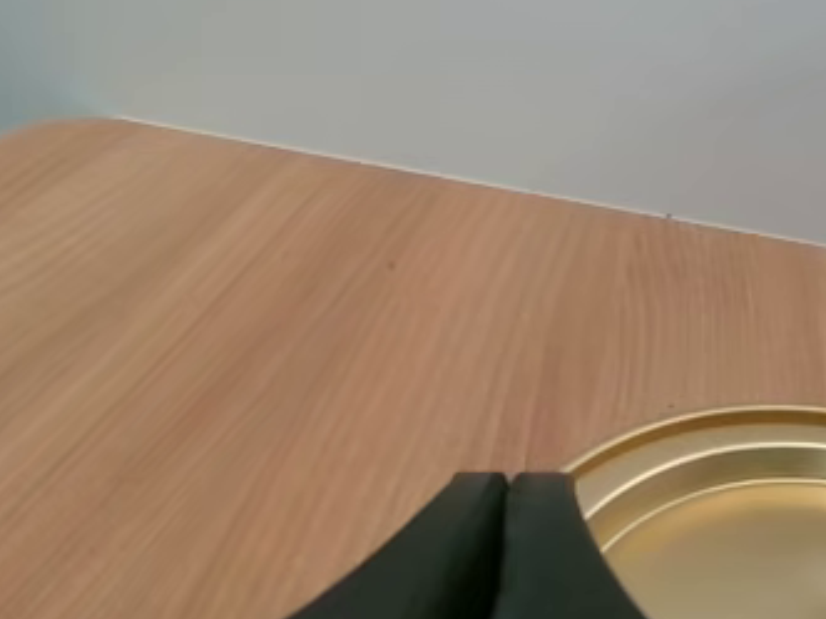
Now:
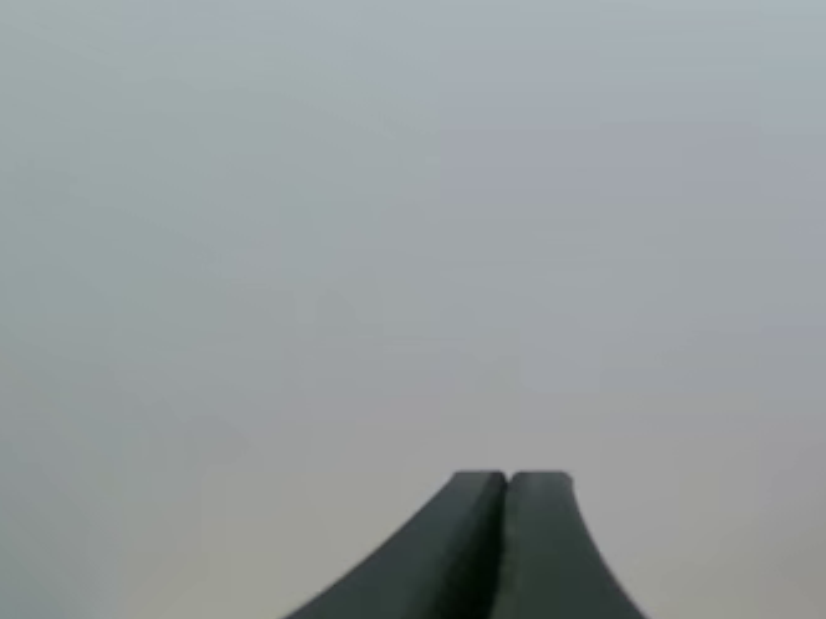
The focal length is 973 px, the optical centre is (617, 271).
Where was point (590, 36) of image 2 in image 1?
out of view
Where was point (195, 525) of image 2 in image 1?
out of view
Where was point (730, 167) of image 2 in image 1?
out of view
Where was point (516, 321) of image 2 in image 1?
out of view
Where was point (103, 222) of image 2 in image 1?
out of view
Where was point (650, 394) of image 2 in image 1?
out of view
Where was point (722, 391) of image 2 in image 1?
out of view
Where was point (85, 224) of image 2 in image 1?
out of view
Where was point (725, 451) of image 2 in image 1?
out of view
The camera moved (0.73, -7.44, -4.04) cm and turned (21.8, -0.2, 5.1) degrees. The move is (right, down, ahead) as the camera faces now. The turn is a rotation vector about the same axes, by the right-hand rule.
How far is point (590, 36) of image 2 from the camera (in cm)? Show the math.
Match in image 1: out of view, so can't triangulate
Depth: about 45.7 cm
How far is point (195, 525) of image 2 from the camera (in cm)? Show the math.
Match in image 1: out of view, so can't triangulate
Depth: about 52.7 cm
